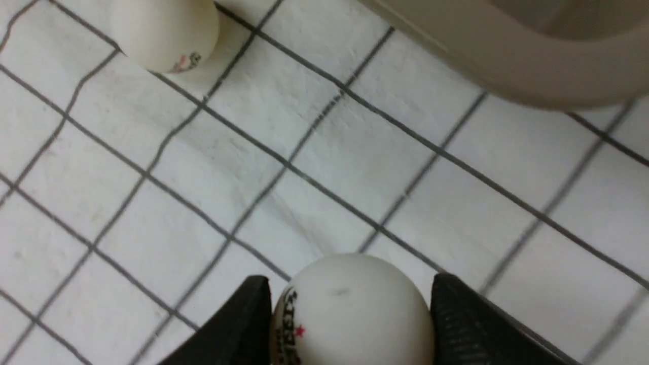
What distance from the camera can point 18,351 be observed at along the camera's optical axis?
0.636 ft

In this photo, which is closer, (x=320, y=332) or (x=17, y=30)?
(x=320, y=332)

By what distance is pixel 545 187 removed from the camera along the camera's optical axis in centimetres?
17.8

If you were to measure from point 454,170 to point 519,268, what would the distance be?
4.5cm

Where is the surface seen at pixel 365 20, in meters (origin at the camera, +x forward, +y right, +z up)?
(0.190, 0.013, 0.070)

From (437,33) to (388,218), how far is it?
0.097 meters

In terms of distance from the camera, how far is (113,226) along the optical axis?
195 millimetres

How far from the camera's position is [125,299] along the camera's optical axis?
7.54 inches

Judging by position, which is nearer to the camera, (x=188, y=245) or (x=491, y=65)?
(x=491, y=65)

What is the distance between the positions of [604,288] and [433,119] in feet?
0.298

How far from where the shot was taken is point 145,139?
0.196 m

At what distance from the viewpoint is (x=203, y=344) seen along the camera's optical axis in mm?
83

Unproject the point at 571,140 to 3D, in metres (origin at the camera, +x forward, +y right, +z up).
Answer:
(0.179, 0.091, 0.019)

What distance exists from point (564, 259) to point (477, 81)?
0.108 metres

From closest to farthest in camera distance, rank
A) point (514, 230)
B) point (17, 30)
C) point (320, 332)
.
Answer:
point (320, 332) < point (514, 230) < point (17, 30)

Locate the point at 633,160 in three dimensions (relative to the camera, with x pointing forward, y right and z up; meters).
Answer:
(0.176, 0.114, 0.012)

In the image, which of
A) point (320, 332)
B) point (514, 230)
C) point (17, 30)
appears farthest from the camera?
point (17, 30)

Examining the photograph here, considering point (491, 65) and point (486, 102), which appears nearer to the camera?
point (491, 65)

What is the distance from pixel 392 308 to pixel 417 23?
0.060 metres

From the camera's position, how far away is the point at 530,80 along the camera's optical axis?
3.71 inches

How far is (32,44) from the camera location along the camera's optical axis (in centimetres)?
20.6

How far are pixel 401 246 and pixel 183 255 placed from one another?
0.090m

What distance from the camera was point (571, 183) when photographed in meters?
0.178
